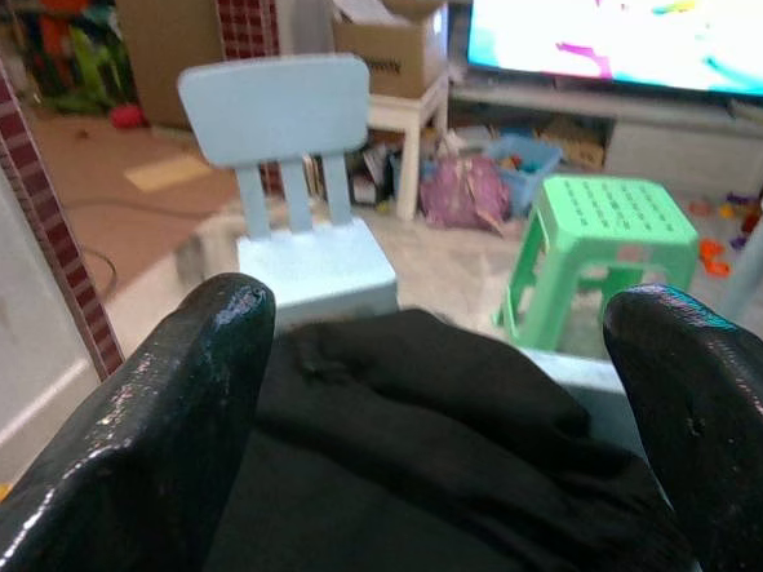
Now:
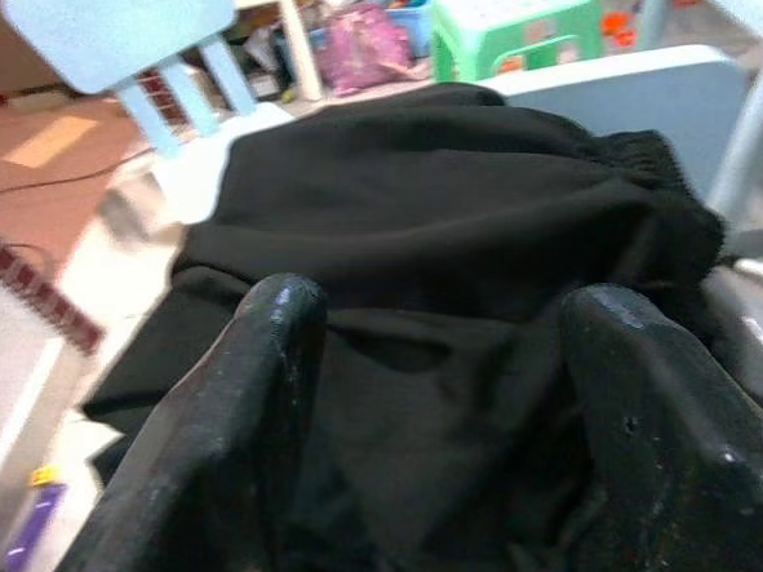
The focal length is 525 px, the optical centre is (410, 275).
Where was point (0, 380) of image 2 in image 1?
[18, 384]
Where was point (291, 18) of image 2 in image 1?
[411, 149]
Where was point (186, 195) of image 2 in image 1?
hidden
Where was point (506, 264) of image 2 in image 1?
out of view
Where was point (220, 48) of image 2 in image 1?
[339, 162]
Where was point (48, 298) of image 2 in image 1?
[96, 322]
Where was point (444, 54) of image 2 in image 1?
[537, 233]
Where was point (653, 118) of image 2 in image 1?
hidden
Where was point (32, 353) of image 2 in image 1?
[58, 367]
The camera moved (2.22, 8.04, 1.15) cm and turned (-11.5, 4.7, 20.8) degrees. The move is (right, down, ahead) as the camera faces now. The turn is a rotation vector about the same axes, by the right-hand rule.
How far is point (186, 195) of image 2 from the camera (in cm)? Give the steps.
In image 1: hidden, so can't triangulate
Estimated depth ≈ 94.4 cm
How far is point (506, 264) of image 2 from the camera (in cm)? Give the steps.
In image 1: out of view, so can't triangulate
Estimated depth ≈ 21.9 cm
